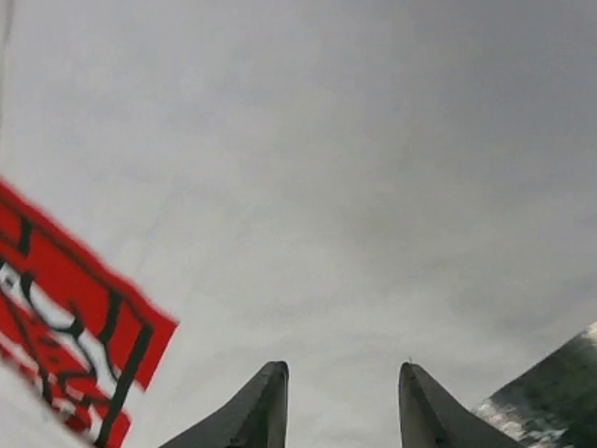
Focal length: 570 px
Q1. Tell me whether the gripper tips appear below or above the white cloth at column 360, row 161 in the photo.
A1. below

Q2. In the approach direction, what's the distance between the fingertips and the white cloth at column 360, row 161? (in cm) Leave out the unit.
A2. 7.4

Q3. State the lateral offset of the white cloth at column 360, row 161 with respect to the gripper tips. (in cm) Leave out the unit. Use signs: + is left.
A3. -0.6

